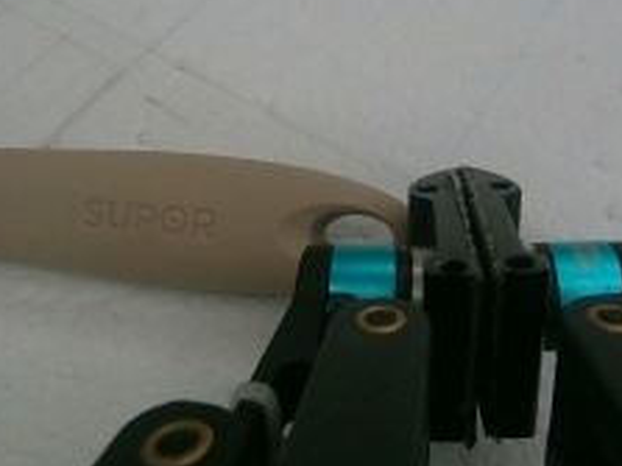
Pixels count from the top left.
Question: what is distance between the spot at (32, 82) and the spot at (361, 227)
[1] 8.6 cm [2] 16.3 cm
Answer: 1

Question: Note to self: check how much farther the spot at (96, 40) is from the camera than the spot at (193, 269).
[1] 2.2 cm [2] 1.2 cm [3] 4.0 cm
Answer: 3

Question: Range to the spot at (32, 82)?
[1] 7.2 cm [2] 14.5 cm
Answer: 2

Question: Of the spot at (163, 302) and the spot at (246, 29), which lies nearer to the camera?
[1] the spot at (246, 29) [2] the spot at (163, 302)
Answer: 2

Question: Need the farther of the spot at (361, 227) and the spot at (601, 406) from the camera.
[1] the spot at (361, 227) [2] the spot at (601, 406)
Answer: 1

